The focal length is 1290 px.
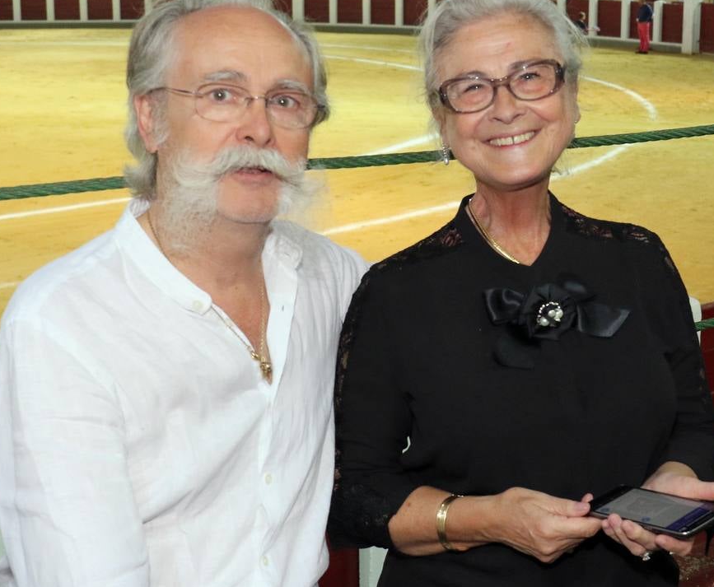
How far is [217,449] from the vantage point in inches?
62.3

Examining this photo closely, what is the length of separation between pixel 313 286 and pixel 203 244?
0.21 meters

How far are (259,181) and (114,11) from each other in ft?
82.5

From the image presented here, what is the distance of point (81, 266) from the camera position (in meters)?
1.55

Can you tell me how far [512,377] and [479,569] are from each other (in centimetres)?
27

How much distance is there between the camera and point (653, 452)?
1.81 metres

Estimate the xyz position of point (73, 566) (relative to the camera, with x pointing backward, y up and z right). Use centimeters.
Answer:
(-145, -31, -32)

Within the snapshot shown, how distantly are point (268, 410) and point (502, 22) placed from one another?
62 cm

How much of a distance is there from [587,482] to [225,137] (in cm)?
66

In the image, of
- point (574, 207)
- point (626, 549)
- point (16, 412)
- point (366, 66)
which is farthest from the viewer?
point (366, 66)

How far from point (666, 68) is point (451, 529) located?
1611cm

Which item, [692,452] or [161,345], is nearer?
[161,345]

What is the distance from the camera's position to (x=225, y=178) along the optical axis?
1632mm

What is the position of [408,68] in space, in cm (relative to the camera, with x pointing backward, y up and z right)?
(-1638, 286, 66)

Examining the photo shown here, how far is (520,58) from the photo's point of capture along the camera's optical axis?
176 centimetres

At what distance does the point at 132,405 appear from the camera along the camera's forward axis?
152cm

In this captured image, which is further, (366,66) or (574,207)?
(366,66)

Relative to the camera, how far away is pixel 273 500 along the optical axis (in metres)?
1.64

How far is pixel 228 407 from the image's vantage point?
161 centimetres

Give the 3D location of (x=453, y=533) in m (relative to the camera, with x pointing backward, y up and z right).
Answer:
(-1.69, -0.31, 0.13)

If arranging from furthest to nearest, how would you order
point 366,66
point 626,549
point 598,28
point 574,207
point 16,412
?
1. point 598,28
2. point 366,66
3. point 574,207
4. point 626,549
5. point 16,412

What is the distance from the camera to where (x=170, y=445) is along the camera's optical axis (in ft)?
5.13

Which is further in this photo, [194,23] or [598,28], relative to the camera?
[598,28]
